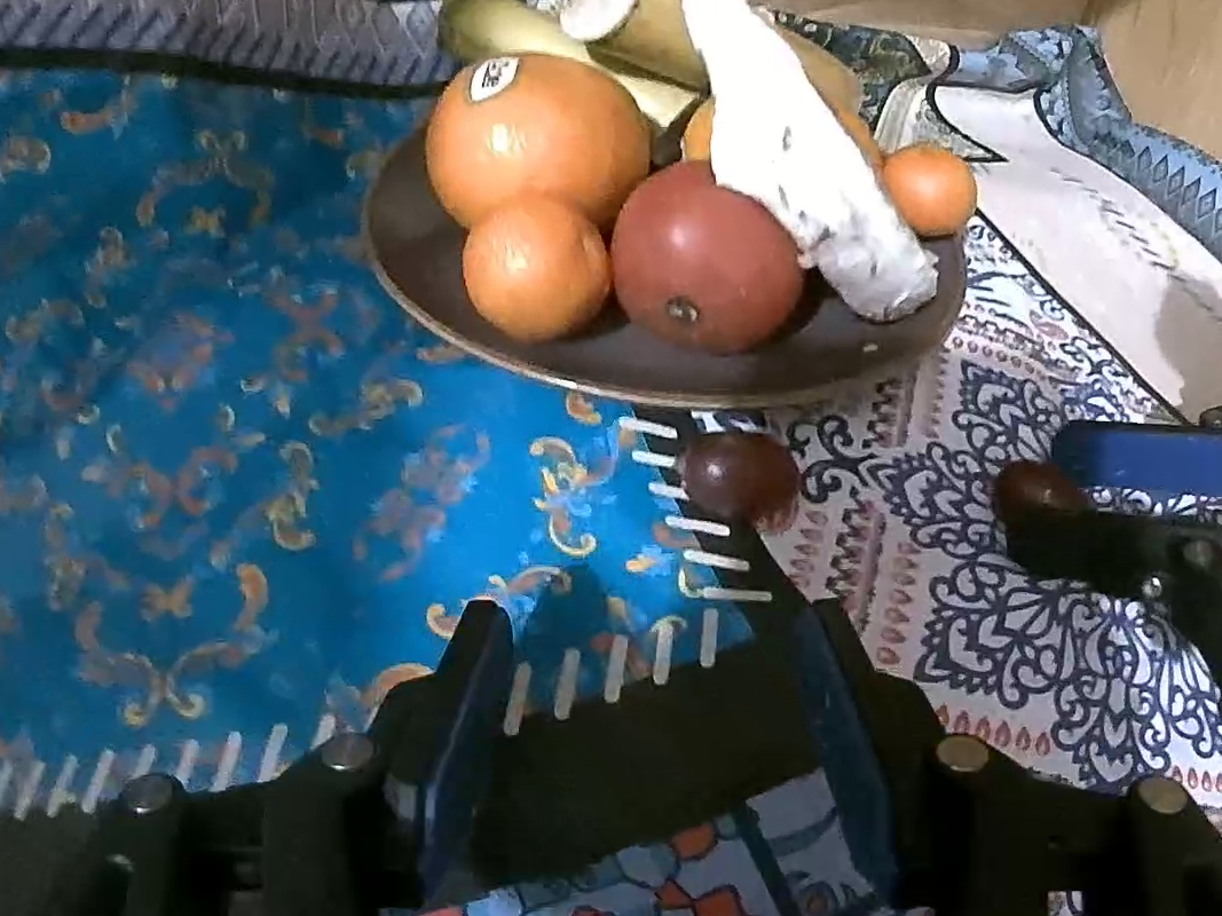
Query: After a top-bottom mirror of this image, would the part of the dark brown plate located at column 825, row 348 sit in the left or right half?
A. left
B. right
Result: B. right
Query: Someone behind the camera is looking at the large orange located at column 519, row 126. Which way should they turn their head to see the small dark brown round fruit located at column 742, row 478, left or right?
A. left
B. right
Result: B. right
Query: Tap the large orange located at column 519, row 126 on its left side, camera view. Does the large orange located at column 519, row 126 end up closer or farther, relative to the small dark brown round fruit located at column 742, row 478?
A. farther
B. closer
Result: B. closer
